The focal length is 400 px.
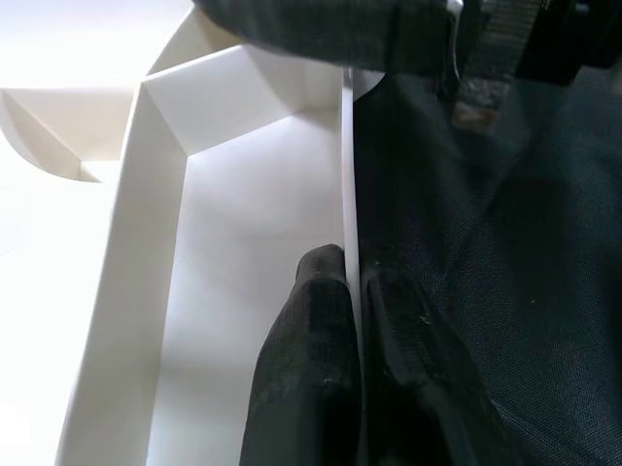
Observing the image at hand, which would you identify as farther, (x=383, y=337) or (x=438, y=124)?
(x=438, y=124)

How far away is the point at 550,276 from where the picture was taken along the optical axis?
0.114m

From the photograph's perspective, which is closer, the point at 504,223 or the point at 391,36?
the point at 391,36

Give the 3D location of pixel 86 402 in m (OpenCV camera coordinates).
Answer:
(-0.051, 0.038, 0.088)

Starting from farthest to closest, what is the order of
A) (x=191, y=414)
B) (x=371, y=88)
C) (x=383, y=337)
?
(x=371, y=88) > (x=191, y=414) > (x=383, y=337)

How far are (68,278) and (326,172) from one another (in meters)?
0.101

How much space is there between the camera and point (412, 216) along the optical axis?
0.418ft

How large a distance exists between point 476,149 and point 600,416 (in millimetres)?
85

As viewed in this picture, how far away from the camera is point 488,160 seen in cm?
13.4

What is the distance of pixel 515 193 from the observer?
0.128m

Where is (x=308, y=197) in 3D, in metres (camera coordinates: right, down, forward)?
(-0.002, -0.014, 0.150)

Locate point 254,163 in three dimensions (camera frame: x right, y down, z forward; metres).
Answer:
(-0.025, -0.028, 0.160)

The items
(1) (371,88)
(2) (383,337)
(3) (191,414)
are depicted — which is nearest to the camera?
(2) (383,337)

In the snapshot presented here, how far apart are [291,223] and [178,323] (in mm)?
52

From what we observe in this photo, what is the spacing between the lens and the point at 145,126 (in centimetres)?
13.3

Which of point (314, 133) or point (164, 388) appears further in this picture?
point (314, 133)

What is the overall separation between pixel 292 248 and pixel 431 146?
2.37 inches

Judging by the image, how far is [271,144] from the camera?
0.163 metres

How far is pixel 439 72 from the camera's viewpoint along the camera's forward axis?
3.08 inches

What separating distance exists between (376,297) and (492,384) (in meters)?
0.061

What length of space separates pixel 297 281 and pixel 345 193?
0.117 ft

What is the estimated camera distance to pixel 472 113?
3.08 inches

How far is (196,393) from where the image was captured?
0.121 meters
